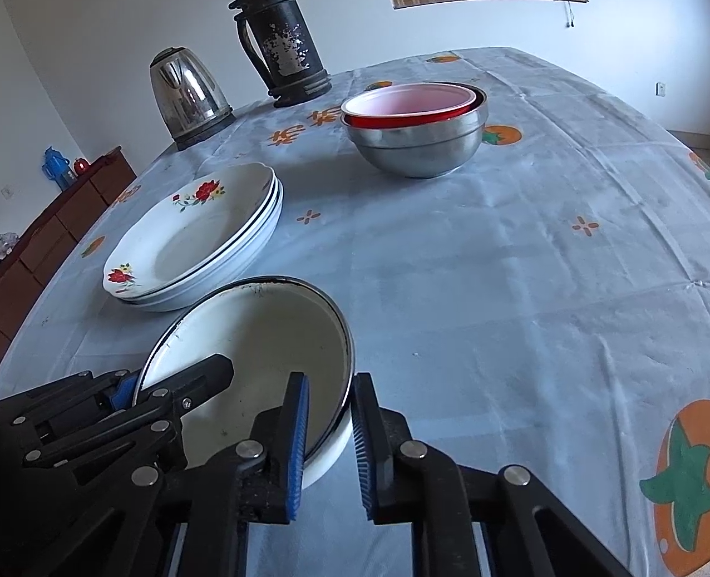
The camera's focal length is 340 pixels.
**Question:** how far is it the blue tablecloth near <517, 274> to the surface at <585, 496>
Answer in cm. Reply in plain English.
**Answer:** The real-world distance between the blue tablecloth near <517, 274> and the surface at <585, 496> is approximately 12.7 centimetres.

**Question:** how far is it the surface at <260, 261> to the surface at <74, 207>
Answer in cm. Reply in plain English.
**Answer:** The real-world distance between the surface at <260, 261> and the surface at <74, 207> is approximately 226.6 centimetres.

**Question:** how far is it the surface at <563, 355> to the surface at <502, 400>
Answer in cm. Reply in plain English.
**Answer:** The real-world distance between the surface at <563, 355> and the surface at <502, 400> is approximately 4.0 centimetres.

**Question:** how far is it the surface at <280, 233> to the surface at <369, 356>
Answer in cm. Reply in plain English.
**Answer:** The real-world distance between the surface at <280, 233> and the surface at <369, 356> is approximately 14.9 centimetres.

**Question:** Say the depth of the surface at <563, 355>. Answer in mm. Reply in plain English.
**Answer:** The range from the camera to the surface at <563, 355> is 143 millimetres.

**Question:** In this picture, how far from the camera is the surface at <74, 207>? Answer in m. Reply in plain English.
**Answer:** The camera sees the surface at <74, 207> at a depth of 1.619 metres.

